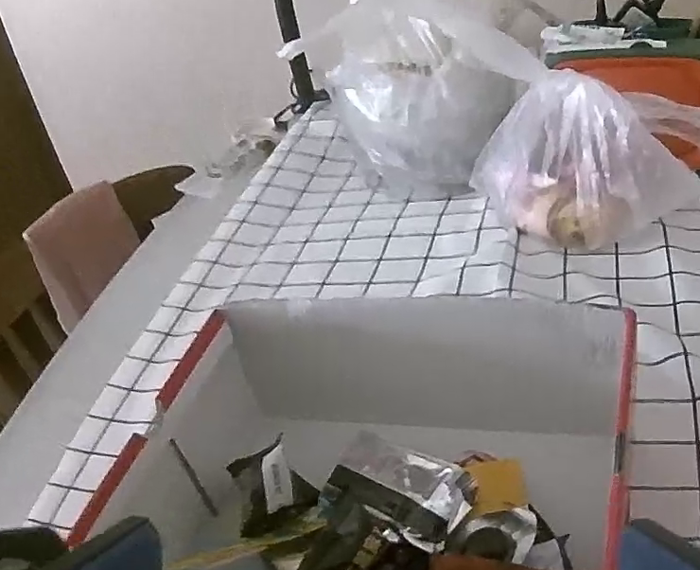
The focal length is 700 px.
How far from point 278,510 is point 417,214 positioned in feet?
1.350

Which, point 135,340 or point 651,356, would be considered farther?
point 135,340

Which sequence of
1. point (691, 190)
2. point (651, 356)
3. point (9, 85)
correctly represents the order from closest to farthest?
point (651, 356) < point (691, 190) < point (9, 85)

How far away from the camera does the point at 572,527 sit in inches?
15.40

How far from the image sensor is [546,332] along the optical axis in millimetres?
410

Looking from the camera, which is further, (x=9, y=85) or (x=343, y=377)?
(x=9, y=85)

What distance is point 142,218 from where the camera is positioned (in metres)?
1.006

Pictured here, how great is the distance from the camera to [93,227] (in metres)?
0.965

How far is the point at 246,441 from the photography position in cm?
50.9

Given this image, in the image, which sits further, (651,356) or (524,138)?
(524,138)

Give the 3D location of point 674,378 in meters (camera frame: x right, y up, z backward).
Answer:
(0.230, -0.063, -0.460)

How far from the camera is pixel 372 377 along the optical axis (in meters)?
0.479

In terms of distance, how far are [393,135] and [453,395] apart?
36.4cm

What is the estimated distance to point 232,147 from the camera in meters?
1.031

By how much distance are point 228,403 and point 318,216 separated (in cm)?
35.1

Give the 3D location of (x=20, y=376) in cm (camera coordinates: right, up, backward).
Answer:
(-46.8, -11.9, -91.6)

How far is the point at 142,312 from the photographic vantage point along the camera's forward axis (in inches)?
28.70

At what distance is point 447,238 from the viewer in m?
0.694

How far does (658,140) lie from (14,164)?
256.3 centimetres

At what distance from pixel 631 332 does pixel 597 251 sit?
0.863ft

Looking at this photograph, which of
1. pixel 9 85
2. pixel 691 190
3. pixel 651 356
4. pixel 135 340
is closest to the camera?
pixel 651 356

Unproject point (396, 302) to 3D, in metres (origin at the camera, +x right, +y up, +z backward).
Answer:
(0.029, -0.011, -0.439)

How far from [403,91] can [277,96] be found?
1.676 feet
